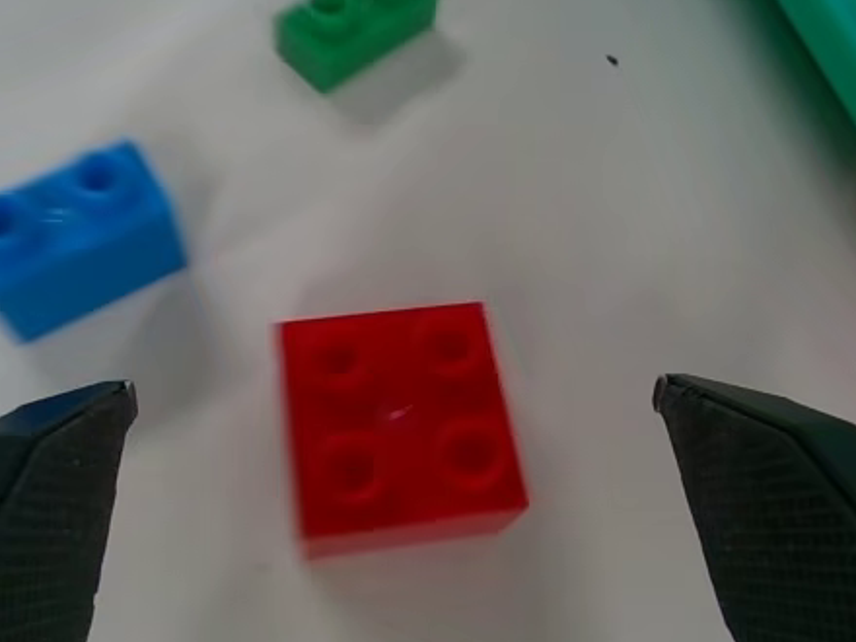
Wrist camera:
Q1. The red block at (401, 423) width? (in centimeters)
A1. About 3.2 cm.

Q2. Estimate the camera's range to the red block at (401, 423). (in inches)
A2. Roughly 4.4 in from the viewpoint.

